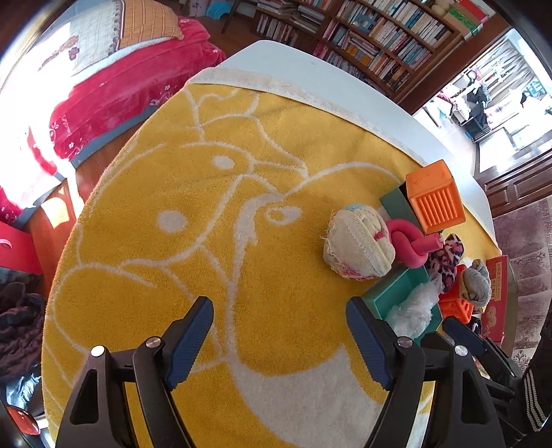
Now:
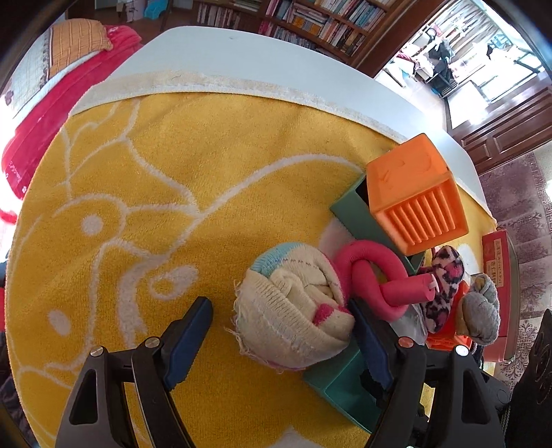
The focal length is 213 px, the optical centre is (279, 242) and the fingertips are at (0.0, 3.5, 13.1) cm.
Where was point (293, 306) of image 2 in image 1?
[364, 226]
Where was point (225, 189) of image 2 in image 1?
[322, 168]
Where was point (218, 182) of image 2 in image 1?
[319, 163]
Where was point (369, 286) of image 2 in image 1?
[403, 243]
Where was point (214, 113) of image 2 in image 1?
[312, 120]
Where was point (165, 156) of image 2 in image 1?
[281, 137]
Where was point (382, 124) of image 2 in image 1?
[416, 154]
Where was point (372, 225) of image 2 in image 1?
[406, 211]
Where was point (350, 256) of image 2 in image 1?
[392, 226]
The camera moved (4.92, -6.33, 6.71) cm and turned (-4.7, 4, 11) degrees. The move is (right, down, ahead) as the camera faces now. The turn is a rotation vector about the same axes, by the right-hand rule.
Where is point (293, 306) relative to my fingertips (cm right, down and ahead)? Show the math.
In image 1: (364, 226)
Lens distortion: small
With the camera's turn undone = (364, 226) rotated by (4.7, -4, -11) degrees = (342, 195)
Shift in y = 195 - 306 = -111 px
Pixels from centre = 195 - 242 = -47 px
Depth = (focal length * move down - pixels from centre * move ahead) / shift = (213 * (-6.33) - (-47) * 6.71) / (-111) = (-1348.29 - (-315.37)) / (-111) = -1032.92 / (-111) = 9.3 cm
Right of the camera = (x - centre x) * depth / focal length = (293 - 279) * 9.3 / 213 = 0.6 cm
Down from the camera = (y - centre y) * depth / focal length = (306 - 242) * 9.3 / 213 = 2.8 cm
From the fingertips = (right, down, depth) - fingertips = (0.6, 2.8, 9.3) - (0.0, 3.5, 13.1) = (0.6, -0.7, -3.8) cm
Would closing now pinch that exact spot? maybe
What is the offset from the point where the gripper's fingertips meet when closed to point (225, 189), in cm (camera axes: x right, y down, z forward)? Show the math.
In image 1: (322, 168)
Lens distortion: too large to triangulate
Estimated depth ~ 13.7 cm
Right of the camera ~ -3.6 cm
Down from the camera ~ -3.6 cm
From the fingertips = (right, down, depth) - fingertips = (-3.6, -3.6, 13.7) - (0.0, 3.5, 13.1) = (-3.6, -7.1, 0.6) cm
Would closing now pinch that exact spot? no
